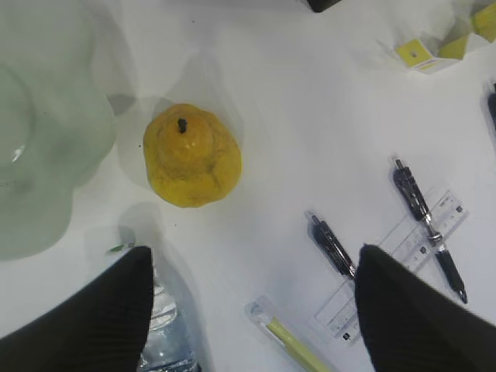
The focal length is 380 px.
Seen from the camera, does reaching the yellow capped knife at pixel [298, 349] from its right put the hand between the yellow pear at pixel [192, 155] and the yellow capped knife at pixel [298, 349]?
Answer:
no
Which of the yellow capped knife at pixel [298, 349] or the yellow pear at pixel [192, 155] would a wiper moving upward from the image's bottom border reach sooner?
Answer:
the yellow capped knife
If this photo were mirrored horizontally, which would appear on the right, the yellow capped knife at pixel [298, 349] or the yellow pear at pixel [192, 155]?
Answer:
the yellow pear
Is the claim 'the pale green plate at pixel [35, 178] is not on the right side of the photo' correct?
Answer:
yes
